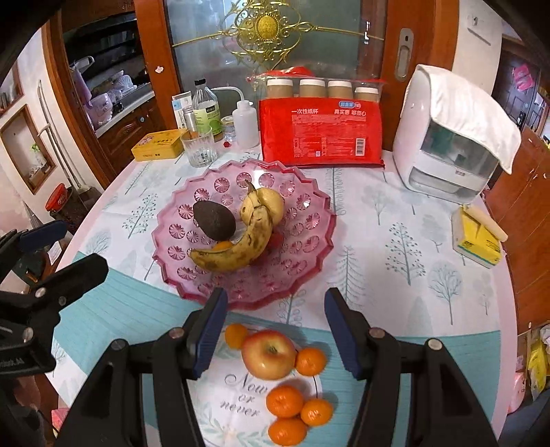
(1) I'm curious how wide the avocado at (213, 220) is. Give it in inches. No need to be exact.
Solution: 2 inches.
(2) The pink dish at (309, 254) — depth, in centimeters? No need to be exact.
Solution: 28 centimeters.
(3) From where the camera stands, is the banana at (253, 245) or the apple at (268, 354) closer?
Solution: The apple.
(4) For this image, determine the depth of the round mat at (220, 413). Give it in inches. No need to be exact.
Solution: 8 inches.
